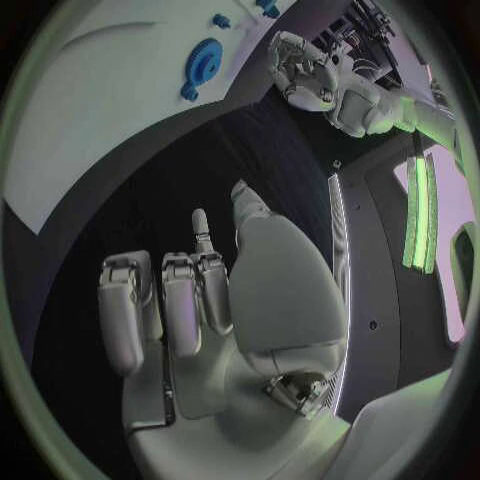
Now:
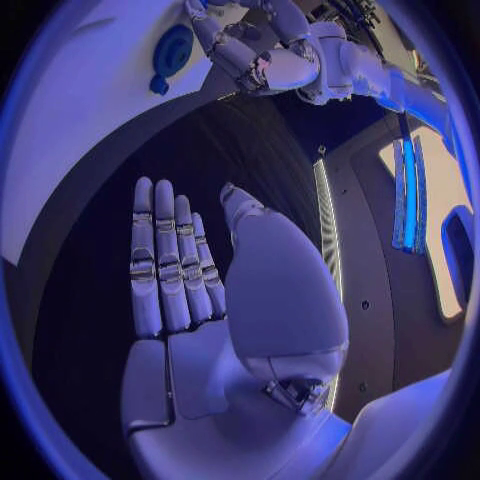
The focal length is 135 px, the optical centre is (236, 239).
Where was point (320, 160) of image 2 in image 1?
[335, 174]
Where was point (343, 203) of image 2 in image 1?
[356, 219]
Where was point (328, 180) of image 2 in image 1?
[342, 195]
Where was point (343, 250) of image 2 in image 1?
[354, 267]
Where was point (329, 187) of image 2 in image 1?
[343, 202]
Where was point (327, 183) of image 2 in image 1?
[341, 198]
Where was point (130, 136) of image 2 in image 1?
[159, 136]
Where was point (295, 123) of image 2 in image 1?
[311, 136]
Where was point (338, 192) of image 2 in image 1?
[352, 207]
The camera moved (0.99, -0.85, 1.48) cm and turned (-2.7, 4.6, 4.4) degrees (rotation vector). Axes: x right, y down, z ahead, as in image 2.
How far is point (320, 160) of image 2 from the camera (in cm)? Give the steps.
Same point in image 1: (335, 174)
Lens distortion: too large to triangulate
Estimated depth ≈ 244.2 cm
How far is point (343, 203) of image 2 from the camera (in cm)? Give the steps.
Same point in image 1: (356, 219)
Lens distortion: too large to triangulate
Estimated depth ≈ 173.4 cm
